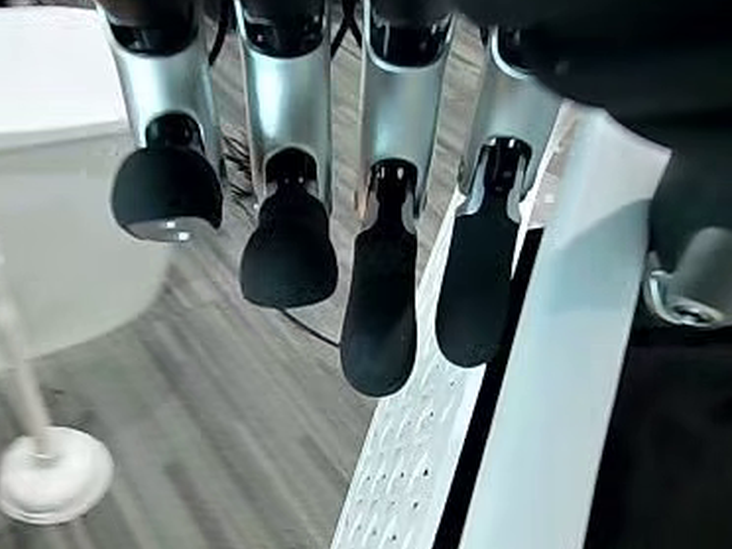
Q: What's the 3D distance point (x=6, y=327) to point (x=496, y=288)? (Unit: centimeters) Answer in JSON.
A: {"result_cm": 65.6}
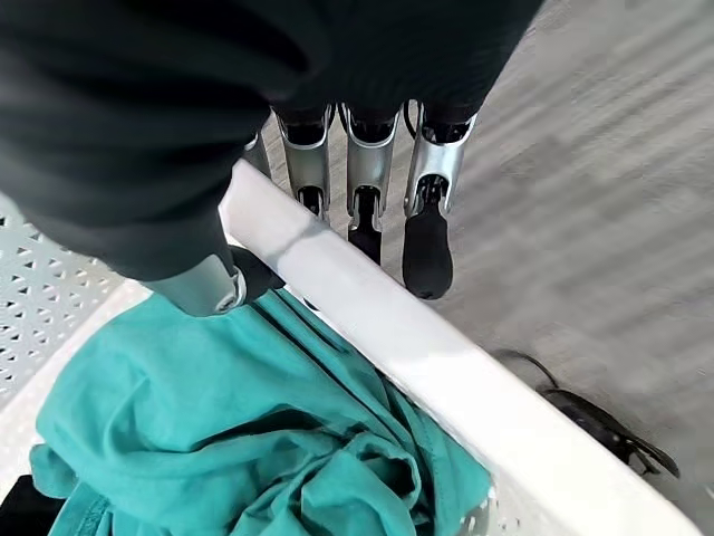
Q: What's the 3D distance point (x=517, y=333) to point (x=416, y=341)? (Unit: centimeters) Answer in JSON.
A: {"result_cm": 62.7}
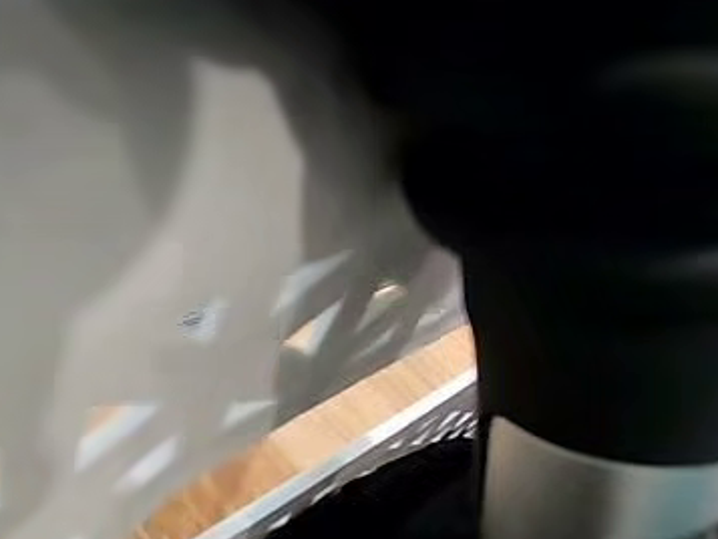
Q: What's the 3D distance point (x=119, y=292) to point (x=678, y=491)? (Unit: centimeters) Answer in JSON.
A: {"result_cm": 8.0}
